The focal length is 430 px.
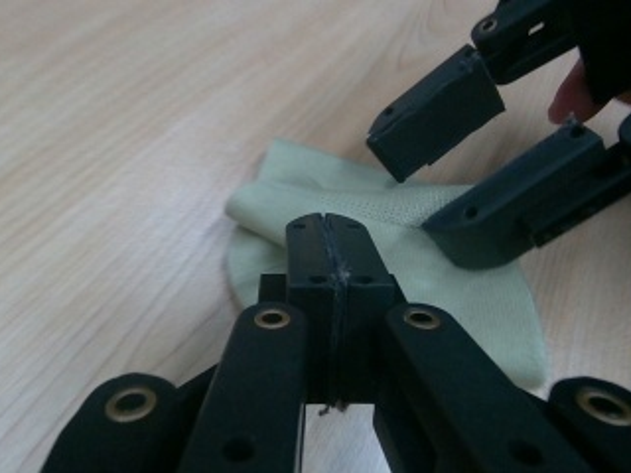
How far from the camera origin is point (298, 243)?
9.1cm

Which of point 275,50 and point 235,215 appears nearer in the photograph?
point 235,215

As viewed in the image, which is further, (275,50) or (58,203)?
(275,50)

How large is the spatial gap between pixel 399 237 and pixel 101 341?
0.277ft

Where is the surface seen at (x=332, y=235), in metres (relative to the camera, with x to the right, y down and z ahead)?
(0.003, 0.000, 0.095)

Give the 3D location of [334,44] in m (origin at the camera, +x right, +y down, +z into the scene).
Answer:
(0.009, -0.098, 0.219)

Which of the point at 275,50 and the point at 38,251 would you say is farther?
the point at 275,50

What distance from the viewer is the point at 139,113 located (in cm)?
16.5

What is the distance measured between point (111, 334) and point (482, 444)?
0.328 ft

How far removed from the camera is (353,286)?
0.248ft

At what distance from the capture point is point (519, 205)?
4.03 inches

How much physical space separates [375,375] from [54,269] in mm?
100

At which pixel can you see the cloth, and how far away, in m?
(474, 296), 0.104 m

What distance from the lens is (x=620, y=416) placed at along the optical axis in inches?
2.24

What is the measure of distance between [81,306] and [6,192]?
0.052m

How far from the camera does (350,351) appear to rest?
0.254 feet

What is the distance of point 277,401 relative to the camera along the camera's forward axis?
54mm

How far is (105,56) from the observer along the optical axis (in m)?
0.181
